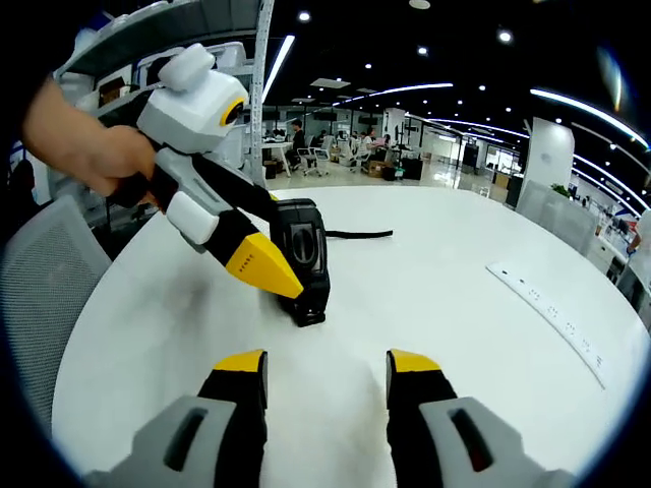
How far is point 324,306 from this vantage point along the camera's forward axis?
17.8 cm

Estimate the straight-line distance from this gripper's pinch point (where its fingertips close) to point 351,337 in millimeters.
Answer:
44

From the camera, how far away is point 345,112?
17.490 feet

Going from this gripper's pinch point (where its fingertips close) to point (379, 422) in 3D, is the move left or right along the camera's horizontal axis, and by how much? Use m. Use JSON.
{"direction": "right", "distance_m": 0.028}

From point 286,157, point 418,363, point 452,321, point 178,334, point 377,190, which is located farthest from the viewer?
point 286,157

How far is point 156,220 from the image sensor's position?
0.369 meters

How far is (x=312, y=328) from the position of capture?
17.1cm

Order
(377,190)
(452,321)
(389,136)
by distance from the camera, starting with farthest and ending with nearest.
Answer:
(389,136)
(377,190)
(452,321)

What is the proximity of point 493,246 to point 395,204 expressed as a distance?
242 mm

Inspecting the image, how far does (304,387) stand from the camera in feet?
0.409

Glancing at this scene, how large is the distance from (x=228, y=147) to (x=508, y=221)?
1276 millimetres

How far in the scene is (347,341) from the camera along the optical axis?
0.532ft

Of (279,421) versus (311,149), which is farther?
(311,149)

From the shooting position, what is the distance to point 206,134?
4.64 inches

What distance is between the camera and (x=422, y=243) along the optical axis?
1.022ft

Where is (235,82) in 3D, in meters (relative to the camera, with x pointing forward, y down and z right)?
(0.107, -0.119, -0.066)

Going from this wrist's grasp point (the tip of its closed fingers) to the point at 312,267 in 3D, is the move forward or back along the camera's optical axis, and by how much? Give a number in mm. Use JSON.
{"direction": "forward", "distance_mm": 40}

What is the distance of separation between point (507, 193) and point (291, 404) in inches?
235.01

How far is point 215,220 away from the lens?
0.351 feet

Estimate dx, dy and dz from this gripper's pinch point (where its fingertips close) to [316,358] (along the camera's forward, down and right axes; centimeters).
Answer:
(2.1, 1.9, -1.3)

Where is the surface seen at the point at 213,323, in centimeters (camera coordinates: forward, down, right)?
(16.5, 6.5, -10.4)

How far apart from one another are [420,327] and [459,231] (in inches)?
11.01

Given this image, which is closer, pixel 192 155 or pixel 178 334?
pixel 192 155

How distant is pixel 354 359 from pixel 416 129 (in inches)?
262.06

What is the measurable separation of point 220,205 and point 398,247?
247mm

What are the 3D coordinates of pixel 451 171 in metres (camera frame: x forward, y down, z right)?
(4.734, -2.102, 3.207)

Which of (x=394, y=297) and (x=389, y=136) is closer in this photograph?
(x=394, y=297)
